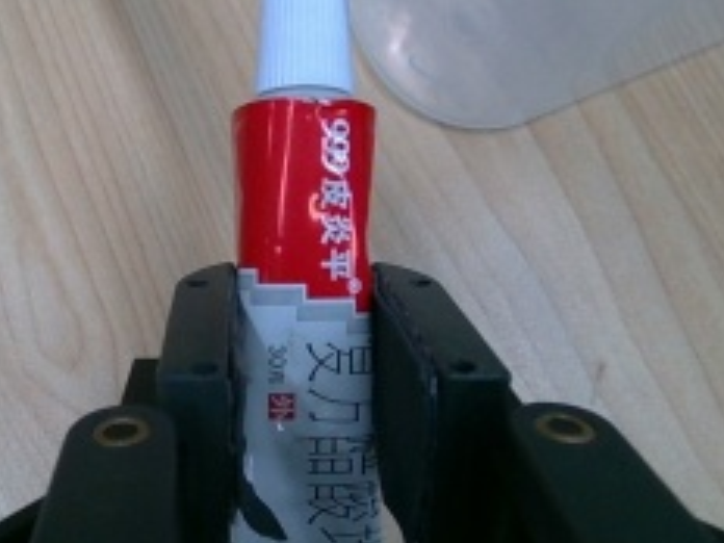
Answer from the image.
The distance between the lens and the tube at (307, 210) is 8.6 centimetres.
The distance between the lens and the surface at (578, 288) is 16.3 centimetres.
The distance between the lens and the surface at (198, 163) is 14.9 centimetres.
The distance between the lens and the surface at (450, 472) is 7.4 centimetres.
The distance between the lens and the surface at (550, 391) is 15.7 centimetres.
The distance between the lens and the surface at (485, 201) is 16.2 centimetres.
